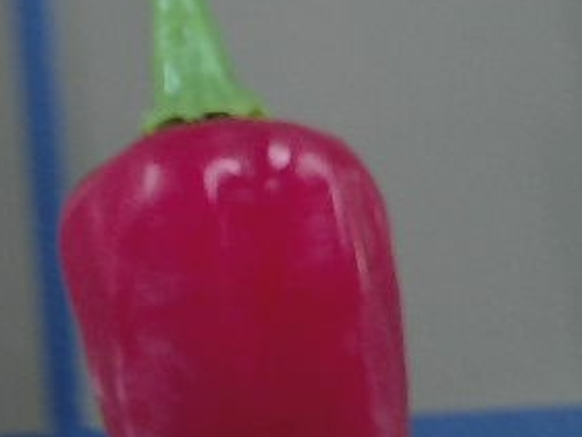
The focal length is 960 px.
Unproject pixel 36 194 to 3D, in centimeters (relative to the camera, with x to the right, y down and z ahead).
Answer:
(-7.0, -0.6, 26.0)

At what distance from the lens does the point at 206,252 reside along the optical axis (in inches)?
4.59

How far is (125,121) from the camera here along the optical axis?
0.261 metres

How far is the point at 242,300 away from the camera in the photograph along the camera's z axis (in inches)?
4.61

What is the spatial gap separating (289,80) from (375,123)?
26 mm

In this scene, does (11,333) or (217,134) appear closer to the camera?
(217,134)

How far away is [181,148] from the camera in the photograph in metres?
0.120

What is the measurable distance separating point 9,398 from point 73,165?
2.58 inches

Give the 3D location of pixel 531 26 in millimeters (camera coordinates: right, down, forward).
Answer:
(65, -53, 265)

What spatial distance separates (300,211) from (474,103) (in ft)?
0.516

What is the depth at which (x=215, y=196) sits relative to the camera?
11.7 cm

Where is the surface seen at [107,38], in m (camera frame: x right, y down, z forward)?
(-0.050, -0.049, 0.257)

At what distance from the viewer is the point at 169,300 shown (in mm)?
118

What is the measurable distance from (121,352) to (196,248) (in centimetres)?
1.7

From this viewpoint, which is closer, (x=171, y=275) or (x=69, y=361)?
(x=171, y=275)

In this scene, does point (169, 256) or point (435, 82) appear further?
point (435, 82)

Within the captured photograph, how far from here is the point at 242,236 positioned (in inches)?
4.60

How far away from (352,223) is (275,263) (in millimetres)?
12

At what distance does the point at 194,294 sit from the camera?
11.8cm

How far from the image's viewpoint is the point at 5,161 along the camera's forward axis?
0.258 m

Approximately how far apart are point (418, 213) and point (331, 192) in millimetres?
148
